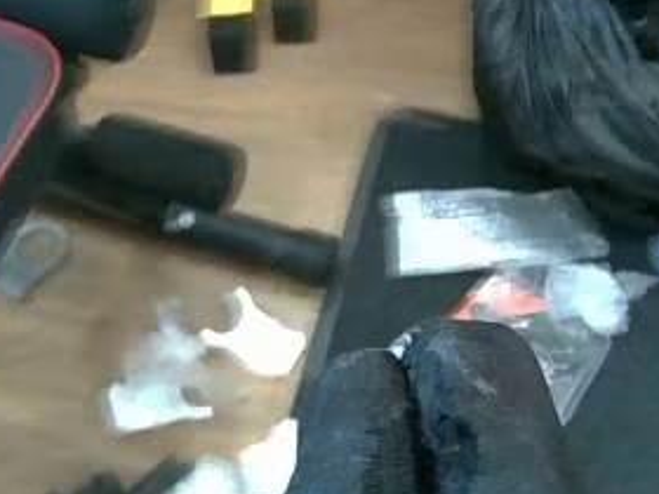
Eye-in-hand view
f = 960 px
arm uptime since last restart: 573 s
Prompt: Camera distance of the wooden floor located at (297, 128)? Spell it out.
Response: Ninety-eight centimetres

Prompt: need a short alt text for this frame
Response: Blurry top-down view of a cluttered floor with white pieces, plastic packaging and black gear around a dark mat.

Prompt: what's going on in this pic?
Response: It's a blurry view from above of a messy floor, with a dark gripper at the bottom, plastic packaging on a black mat, and scattered white pieces and black equipment on the wood-look surface.

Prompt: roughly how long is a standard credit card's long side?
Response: About 85.6 mm, so roughly 8.6 cm.

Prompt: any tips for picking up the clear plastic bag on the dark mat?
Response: Pinch a loose fold of the plastic and lift slowly so it doesn't slip or spill whatever's inside.

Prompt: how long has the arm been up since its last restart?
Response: It's been up for 573 seconds.

